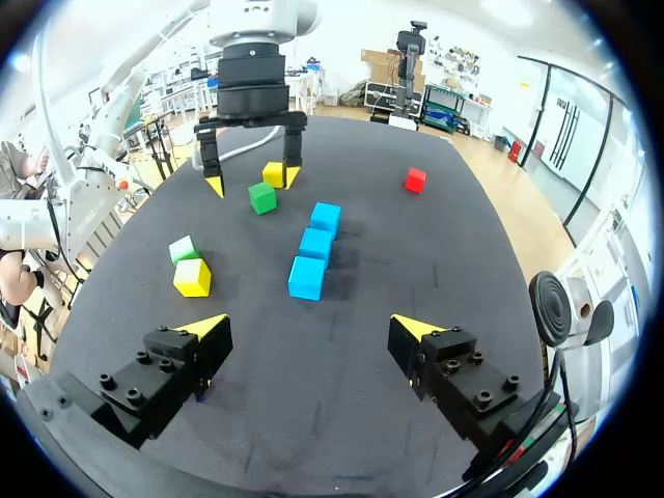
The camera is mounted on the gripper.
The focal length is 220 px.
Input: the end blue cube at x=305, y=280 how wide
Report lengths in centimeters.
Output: Looks like 3.0 centimeters.
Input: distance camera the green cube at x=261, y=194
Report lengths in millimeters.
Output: 279 millimeters.
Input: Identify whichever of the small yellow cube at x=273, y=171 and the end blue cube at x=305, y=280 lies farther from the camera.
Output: The small yellow cube is further away.
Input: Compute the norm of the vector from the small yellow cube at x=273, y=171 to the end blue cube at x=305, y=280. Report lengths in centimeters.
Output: Just about 19.7 centimeters.
